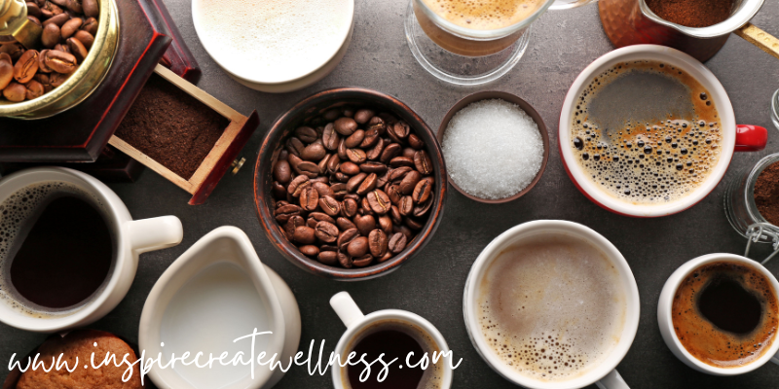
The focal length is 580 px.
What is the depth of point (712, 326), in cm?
34.0
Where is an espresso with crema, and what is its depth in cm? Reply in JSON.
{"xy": [646, 133], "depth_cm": 33.1}
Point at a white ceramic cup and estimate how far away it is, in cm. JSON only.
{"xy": [716, 93], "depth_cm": 32.1}
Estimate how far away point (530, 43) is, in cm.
35.5
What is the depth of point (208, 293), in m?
0.327
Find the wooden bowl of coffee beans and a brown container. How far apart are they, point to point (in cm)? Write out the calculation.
Wooden bowl of coffee beans: at (350, 183), depth ≈ 32.1 cm
Brown container: at (307, 116), depth ≈ 32.2 cm
Offset across the image ≈ 4.5 cm
Depth offset = 32.2 - 32.1 = 0.1 cm
Distance = √(offset across the image² + depth offset²) = √(4.5² + 0.1²) = 4.5 cm
